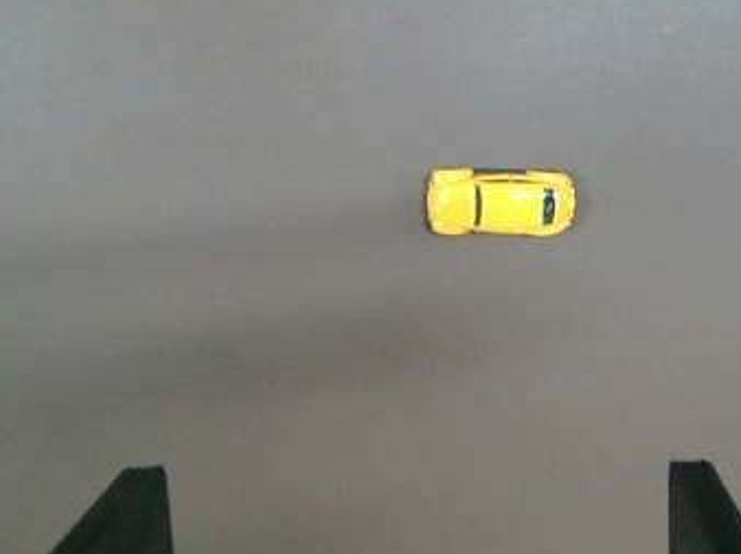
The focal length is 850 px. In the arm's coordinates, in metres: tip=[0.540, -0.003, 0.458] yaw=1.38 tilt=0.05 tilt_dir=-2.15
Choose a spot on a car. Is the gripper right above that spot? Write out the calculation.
Car: at (514, 202)
Where the gripper would land: (489, 193)
Gap right in the image ≈ 0.018 m
Gap up in the image ≈ -0.007 m
Image right, in the arm's axes = (cos(yaw), sin(yaw)) = (cos(1.38), sin(1.38)) = (0.190, 0.982)
Image up, in the arm's axes = (-sin(yaw), cos(yaw)) = (-0.982, 0.190)
Move = gap right × image right + gap up × image up = 0.018 × (0.190, 0.982) + (-0.007) × (-0.982, 0.190) = (0.010, 0.016) m
Goal = tip + move = (0.540, -0.003) + (0.010, 0.016) = (0.550, 0.013) m
Distance to move = √(0.010² + 0.016²) = 0.019 m
Lined up (within 0.02 m)? 0.019 < 0.02, so yes
